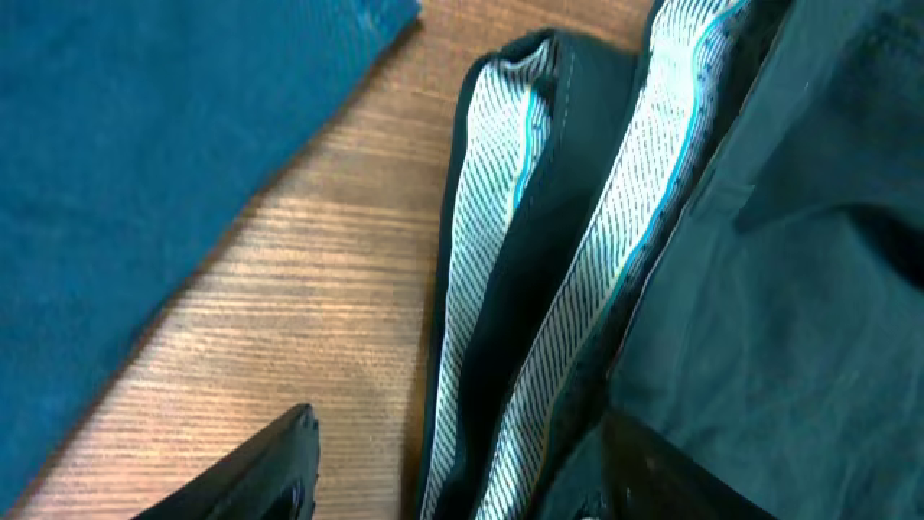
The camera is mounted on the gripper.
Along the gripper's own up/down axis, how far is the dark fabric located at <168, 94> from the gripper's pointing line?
0.060 metres up
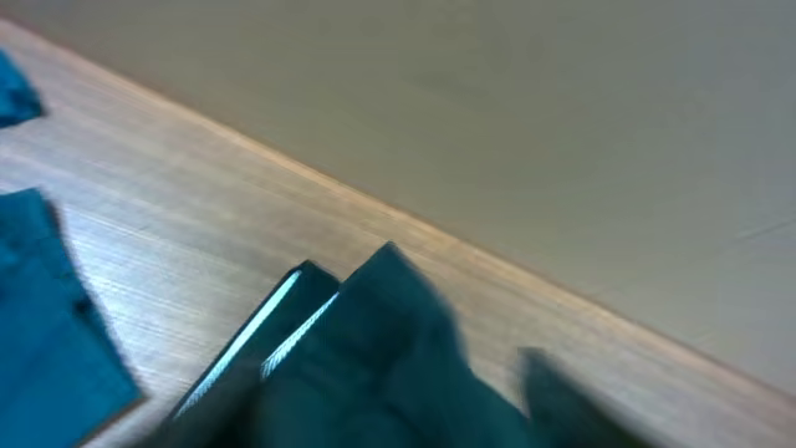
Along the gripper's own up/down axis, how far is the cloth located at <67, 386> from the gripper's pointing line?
0.088 metres down
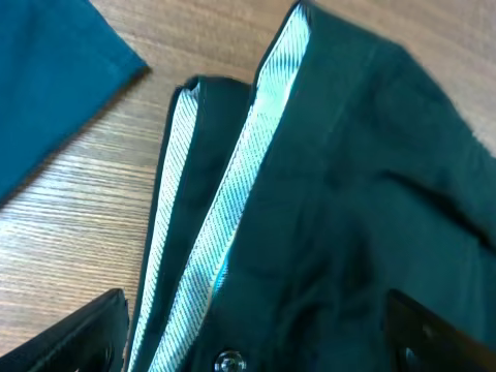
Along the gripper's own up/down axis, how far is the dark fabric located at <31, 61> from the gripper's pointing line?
0.057 metres up
